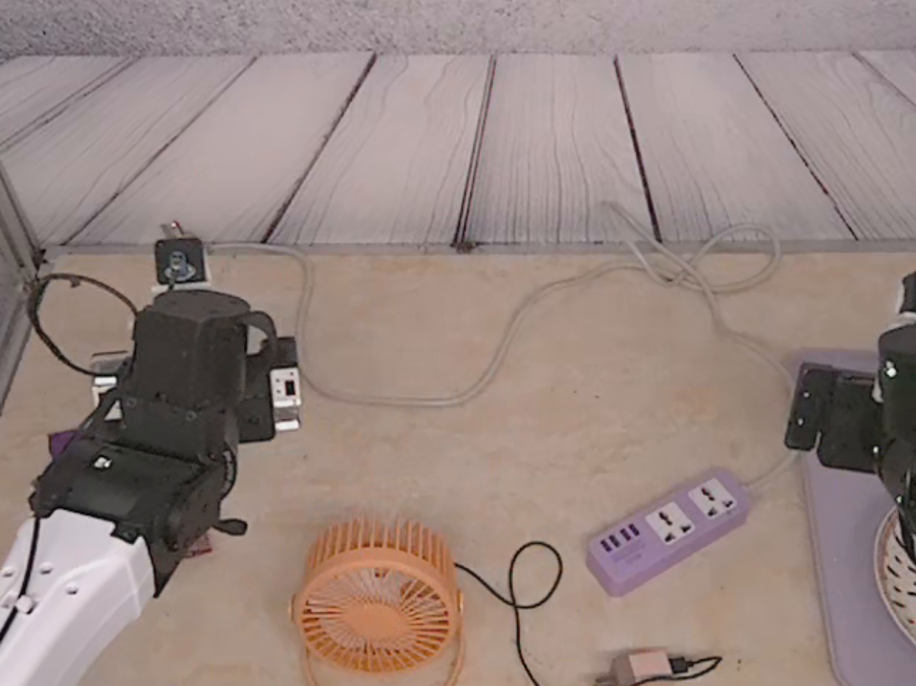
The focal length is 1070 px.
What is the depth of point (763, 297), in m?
1.191
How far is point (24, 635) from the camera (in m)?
0.492
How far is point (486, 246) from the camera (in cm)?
126.9
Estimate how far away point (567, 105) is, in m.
1.118
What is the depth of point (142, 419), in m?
0.609
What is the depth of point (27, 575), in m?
0.509
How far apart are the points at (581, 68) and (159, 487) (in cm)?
68.7
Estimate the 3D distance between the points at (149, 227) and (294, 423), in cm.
56.9
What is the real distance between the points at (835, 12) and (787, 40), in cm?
5.1
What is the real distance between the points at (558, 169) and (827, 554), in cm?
48.9
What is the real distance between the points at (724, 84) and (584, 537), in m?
0.484
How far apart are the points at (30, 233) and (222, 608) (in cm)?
54.4
